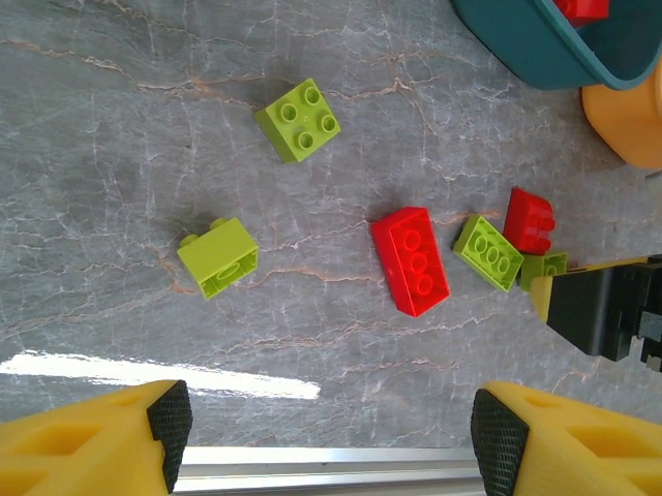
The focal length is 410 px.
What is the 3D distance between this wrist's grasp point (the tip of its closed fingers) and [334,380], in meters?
0.179

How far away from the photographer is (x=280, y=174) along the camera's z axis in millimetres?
227

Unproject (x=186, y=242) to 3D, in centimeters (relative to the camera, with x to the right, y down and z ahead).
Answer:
(-6.5, -0.3, 19.0)

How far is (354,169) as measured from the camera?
9.82 inches

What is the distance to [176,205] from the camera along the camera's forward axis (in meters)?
0.203

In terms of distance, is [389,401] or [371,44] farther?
[389,401]

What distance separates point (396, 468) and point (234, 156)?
25.3 centimetres

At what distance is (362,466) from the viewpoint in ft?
0.942

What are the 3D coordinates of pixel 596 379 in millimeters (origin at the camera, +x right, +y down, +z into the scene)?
(287, 139, 427)

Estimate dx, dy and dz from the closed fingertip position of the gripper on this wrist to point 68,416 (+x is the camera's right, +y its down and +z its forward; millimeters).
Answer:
(-46, -5, -23)

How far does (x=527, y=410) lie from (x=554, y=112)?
1.095 feet

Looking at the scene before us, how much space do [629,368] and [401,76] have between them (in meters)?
0.437

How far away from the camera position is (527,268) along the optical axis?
1.082ft

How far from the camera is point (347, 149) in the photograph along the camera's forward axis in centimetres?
24.5

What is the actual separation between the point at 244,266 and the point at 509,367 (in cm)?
26.5

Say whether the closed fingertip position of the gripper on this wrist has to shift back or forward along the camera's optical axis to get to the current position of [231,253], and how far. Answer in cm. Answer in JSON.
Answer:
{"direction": "forward", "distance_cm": 9.2}

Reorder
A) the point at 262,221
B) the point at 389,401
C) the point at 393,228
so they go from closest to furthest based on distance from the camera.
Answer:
the point at 262,221
the point at 393,228
the point at 389,401

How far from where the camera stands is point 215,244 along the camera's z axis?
186 mm

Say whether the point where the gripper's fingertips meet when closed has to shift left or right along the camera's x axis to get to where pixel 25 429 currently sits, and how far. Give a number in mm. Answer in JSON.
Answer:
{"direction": "left", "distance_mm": 51}

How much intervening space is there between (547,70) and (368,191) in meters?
0.150

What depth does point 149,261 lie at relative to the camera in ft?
0.658

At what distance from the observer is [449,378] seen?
317 mm

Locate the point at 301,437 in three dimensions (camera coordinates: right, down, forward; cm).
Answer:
(-1.6, 12.0, 25.8)

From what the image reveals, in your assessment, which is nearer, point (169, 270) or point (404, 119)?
point (169, 270)

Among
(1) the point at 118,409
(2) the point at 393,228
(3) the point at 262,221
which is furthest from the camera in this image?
(2) the point at 393,228

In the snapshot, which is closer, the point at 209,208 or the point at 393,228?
the point at 209,208

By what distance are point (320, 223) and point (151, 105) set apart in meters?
0.108
